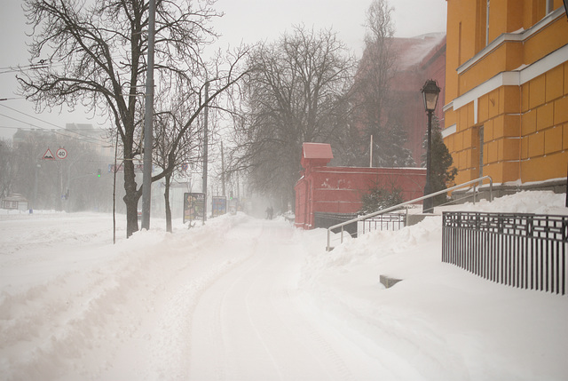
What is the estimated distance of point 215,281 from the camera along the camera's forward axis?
384 inches

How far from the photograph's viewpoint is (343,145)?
111 feet

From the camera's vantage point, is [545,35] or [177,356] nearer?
[177,356]

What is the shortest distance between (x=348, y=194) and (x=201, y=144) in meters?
8.69

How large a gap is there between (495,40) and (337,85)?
2454 centimetres

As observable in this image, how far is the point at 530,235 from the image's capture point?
4.81 metres

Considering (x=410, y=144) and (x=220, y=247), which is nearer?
(x=220, y=247)

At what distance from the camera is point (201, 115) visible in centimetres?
1998

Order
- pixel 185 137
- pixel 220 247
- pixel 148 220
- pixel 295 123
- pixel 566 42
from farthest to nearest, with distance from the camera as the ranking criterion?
pixel 295 123
pixel 185 137
pixel 220 247
pixel 148 220
pixel 566 42

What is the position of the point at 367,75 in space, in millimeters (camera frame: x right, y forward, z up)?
(8797, 42062, 12102)

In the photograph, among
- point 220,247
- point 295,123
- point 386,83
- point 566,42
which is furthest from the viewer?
point 386,83

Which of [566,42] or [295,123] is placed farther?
[295,123]

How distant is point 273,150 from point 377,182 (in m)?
13.1

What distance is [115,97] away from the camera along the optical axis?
15.8 metres

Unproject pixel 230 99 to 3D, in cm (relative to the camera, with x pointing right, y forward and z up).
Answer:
(-237, 1770, 404)

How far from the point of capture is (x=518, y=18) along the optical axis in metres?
11.4

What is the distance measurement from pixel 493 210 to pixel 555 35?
4697mm

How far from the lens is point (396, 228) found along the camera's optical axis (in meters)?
15.1

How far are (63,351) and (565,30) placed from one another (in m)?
11.3

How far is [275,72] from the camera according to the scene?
32875 millimetres

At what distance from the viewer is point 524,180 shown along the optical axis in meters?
10.6

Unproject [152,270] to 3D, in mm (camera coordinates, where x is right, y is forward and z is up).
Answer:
(-2989, 9094, -1811)

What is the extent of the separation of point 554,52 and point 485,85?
2902mm
